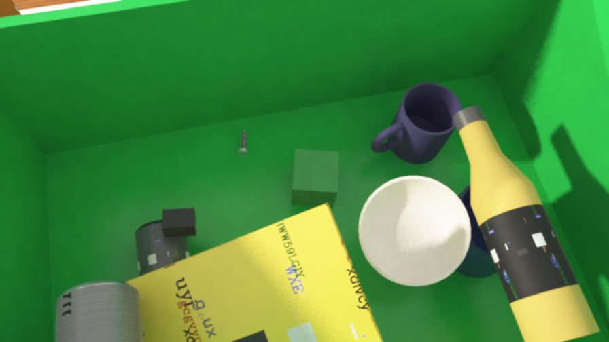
**Question:** Quick one: depth of the block at (315, 178)?
**Answer:** 0.554 meters.

**Question:** Work out how far the mug at (426, 115) is from the camera's viewpoint.
**Answer:** 0.634 meters.

**Question:** So how far away from us is the bowl at (414, 231) in this picture?
**Answer:** 0.525 meters.

**Question:** Say the depth of pixel (393, 300).
**Answer:** 0.554 meters.

**Question:** What's the straight distance from pixel (378, 307) over to the mug at (426, 115)?
**Answer:** 0.245 meters.

**Question:** In the actual world, the block at (315, 178) is how far from the bowl at (414, 231)?
**Answer:** 0.120 meters.

**Question:** What's the z-distance of pixel (75, 225) from the camera?
**Answer:** 0.570 meters.

